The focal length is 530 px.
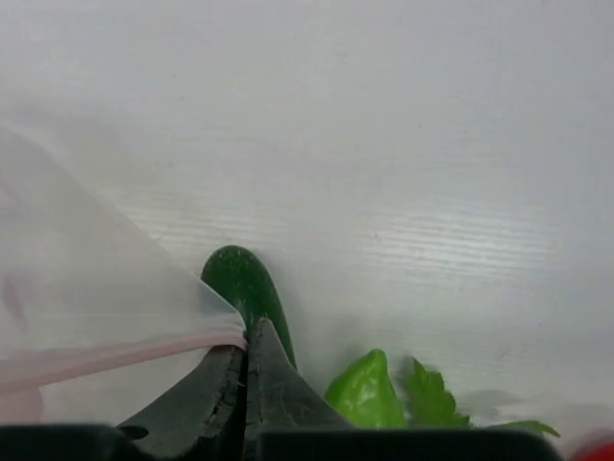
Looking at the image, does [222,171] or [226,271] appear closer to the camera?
[226,271]

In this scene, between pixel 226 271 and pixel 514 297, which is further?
pixel 514 297

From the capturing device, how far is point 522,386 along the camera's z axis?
0.30 metres

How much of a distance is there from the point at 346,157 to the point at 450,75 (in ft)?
0.25

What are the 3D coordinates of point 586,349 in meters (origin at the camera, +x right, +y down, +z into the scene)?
(0.155, 0.066, 0.299)

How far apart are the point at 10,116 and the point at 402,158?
233 millimetres

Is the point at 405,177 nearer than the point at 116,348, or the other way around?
the point at 116,348

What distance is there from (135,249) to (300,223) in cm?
9.5

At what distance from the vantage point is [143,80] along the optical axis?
309mm

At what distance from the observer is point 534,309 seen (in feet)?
0.99

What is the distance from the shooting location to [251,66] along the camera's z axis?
31.1 cm

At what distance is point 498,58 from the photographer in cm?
31.2

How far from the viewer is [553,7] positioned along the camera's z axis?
0.32 meters

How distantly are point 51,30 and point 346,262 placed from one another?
0.732ft

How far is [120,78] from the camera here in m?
0.31

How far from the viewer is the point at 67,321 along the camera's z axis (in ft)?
0.92

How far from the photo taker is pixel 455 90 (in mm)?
311

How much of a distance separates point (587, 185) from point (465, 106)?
8.1 centimetres

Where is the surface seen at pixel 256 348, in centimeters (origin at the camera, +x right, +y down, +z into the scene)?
(-1.1, 2.7, 11.8)

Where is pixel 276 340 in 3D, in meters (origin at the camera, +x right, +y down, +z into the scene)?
(-0.007, 0.026, 0.125)

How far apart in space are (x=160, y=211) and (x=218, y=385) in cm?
22.4
